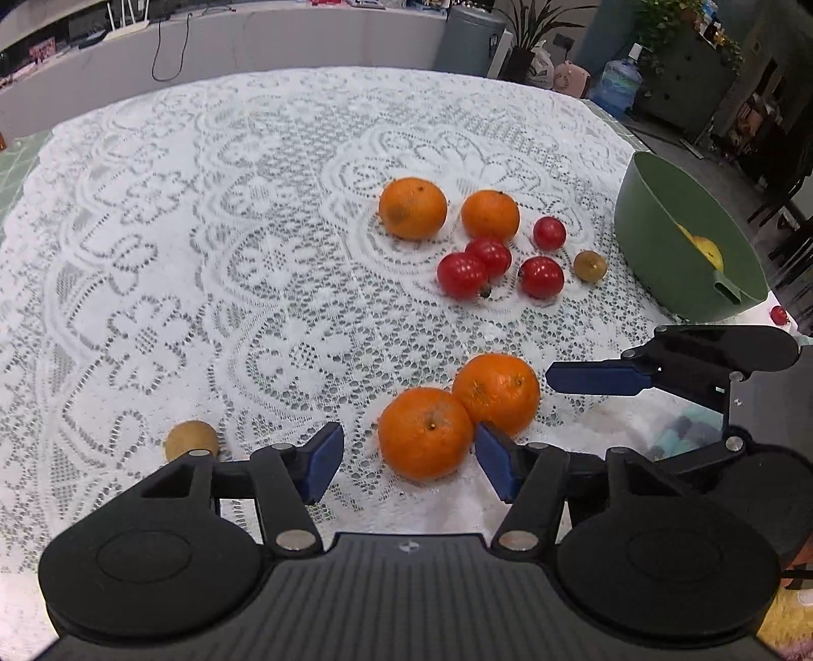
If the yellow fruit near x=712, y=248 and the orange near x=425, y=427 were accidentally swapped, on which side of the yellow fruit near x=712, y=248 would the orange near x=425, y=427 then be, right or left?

right

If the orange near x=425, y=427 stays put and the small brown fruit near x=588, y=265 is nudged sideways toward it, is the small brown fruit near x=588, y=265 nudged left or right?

left

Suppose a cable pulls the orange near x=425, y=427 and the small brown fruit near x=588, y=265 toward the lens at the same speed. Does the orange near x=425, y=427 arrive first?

yes

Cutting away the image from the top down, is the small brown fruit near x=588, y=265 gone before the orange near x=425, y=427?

yes

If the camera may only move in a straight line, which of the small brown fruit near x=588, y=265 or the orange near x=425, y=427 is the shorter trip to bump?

the orange

